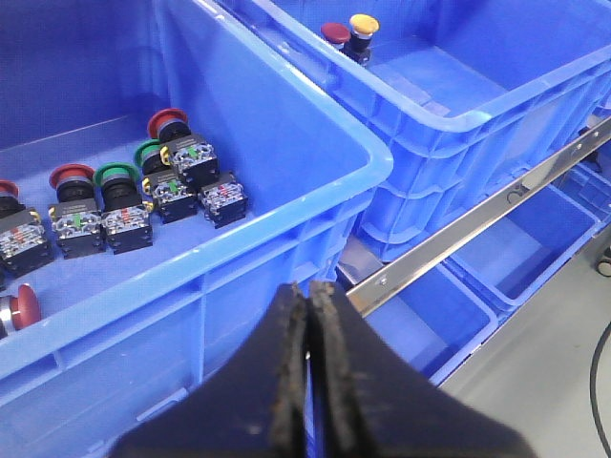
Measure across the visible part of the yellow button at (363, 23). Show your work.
True size ≈ 3.7 cm
Endpoints: (350, 23), (378, 23)
Size in the image = 378 − 350 = 28 px
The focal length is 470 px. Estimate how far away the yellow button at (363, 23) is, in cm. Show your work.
Depth = focal length × true size / size in the image = 470 × 3.7 / 28 = 62.1 cm
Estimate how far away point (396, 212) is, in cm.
40.5
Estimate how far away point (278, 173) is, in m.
0.391
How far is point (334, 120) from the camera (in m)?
0.311
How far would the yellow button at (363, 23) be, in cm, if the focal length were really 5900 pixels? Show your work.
Depth = focal length × true size / size in the image = 5900 × 3.7 / 28 = 779.6 cm
